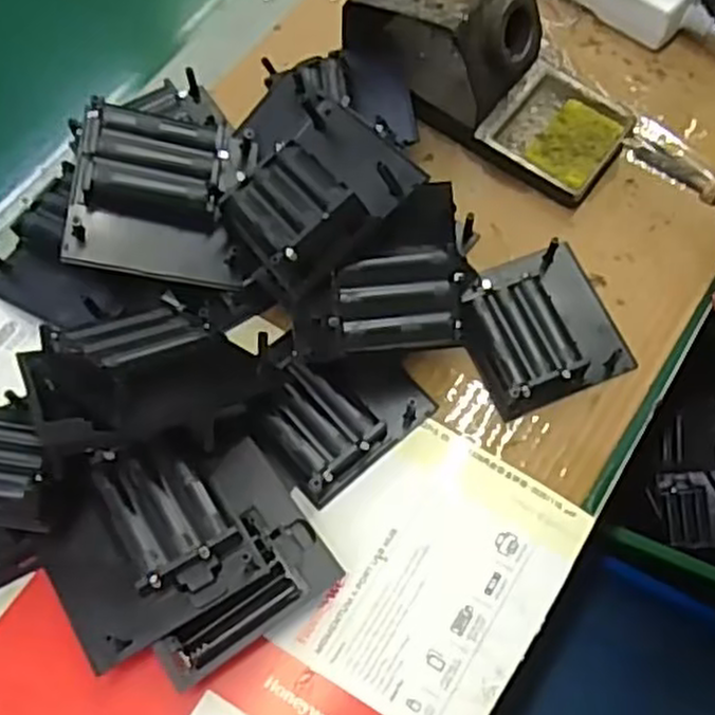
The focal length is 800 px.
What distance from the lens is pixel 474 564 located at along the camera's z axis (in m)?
0.37

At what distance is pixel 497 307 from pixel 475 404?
51mm

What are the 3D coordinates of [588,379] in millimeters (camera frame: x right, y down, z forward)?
(119, 11, 402)

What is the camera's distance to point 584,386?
0.40m

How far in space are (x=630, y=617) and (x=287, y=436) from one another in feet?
2.67

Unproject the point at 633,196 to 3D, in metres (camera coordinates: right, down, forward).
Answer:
(0.158, -0.092, 0.452)

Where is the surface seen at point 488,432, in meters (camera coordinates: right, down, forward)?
(0.065, 0.037, 0.392)

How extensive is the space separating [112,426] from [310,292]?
0.330 feet

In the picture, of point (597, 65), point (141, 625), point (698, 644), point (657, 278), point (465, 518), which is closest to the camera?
point (141, 625)

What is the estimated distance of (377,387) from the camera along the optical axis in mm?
403

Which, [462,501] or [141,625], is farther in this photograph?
[462,501]

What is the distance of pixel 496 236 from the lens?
1.442 ft

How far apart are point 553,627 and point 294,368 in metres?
0.81

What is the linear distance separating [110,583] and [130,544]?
18mm

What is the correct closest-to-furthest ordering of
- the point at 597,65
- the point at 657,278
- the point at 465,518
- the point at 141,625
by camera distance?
the point at 141,625, the point at 465,518, the point at 657,278, the point at 597,65

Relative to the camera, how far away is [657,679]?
98.9cm

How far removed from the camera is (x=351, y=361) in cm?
40.7

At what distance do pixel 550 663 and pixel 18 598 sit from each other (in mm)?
845

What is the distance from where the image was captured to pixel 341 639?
13.89 inches

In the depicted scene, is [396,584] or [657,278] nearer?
[396,584]

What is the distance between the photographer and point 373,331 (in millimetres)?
366

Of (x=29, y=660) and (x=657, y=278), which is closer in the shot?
(x=29, y=660)

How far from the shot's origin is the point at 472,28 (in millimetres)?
414
